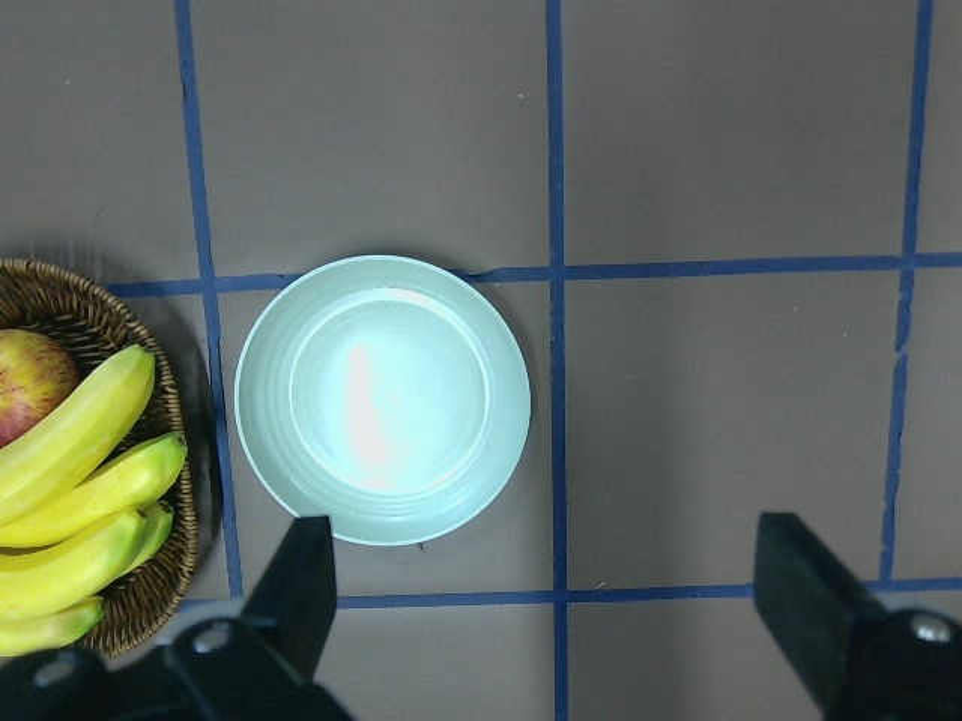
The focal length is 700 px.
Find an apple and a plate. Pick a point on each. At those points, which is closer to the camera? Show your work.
Apple: at (38, 371), depth ≈ 42.4 cm
Plate: at (382, 391), depth ≈ 48.3 cm
Compare the depths: 42.4 < 48.3
Answer: apple
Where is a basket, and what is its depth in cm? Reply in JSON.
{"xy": [51, 301], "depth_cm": 46.0}
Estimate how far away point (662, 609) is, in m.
0.520
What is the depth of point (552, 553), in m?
0.512
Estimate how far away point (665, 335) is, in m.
0.484
